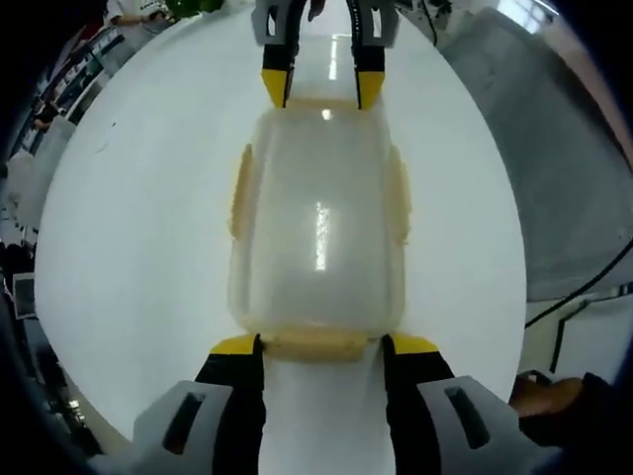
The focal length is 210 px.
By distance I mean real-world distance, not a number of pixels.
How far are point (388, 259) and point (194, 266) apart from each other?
5.43 inches

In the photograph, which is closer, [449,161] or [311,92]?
[449,161]

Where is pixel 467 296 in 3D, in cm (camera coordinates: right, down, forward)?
(10.9, 4.5, 12.7)

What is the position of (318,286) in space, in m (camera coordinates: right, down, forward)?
(-0.002, 0.030, 0.127)

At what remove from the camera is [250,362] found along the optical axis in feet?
0.245

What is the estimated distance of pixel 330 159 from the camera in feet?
0.490

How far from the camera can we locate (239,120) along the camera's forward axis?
16.7cm

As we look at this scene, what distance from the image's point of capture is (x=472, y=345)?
0.117 metres

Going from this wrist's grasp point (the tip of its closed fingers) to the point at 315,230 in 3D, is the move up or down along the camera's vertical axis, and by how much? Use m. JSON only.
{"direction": "up", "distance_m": 0.055}

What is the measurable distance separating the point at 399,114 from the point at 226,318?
0.742 feet

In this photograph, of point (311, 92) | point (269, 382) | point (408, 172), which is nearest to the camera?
point (269, 382)

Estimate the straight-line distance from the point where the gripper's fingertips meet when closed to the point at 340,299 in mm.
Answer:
18

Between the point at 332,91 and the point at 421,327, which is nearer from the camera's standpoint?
the point at 421,327

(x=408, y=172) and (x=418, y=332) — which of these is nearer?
(x=418, y=332)

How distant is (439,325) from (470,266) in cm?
5.1

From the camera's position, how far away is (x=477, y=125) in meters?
0.170

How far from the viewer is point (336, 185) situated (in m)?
0.144

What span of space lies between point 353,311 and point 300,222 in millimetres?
66

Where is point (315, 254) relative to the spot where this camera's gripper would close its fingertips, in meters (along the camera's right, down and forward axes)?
(-0.002, -0.040, 0.008)

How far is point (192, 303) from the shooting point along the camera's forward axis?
12.8cm

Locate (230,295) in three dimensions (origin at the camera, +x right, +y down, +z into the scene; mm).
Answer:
(-62, 39, 129)

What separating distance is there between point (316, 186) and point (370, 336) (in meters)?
0.106

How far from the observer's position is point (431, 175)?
0.493ft

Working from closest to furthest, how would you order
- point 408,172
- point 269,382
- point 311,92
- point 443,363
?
1. point 443,363
2. point 269,382
3. point 408,172
4. point 311,92

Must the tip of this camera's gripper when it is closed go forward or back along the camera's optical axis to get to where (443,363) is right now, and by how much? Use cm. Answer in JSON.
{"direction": "back", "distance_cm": 5.9}

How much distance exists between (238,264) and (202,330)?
0.058m

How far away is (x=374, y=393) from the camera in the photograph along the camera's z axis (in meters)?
0.112
